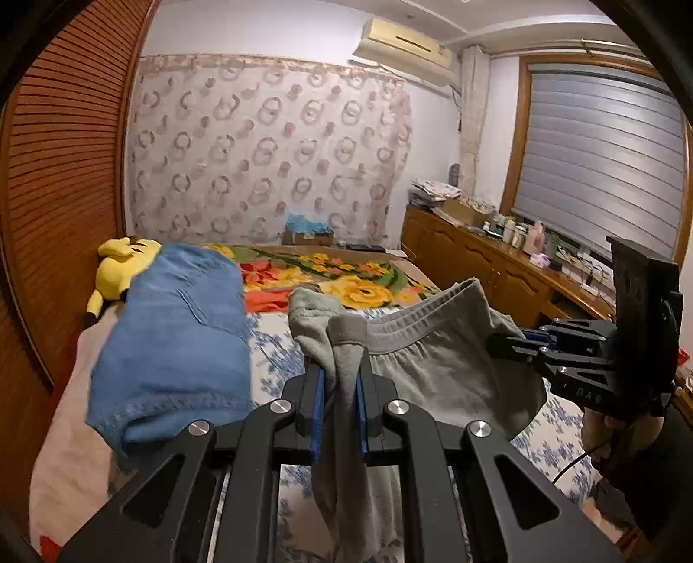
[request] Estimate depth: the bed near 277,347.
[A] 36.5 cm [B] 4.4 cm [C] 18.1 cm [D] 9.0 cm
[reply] [A] 36.5 cm
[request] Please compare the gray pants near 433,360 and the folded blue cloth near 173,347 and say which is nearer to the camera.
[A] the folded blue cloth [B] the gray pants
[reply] [B] the gray pants
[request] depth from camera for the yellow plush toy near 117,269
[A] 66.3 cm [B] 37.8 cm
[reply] [A] 66.3 cm
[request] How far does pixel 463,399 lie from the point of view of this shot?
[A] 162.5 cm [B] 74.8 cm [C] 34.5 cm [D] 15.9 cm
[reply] [D] 15.9 cm
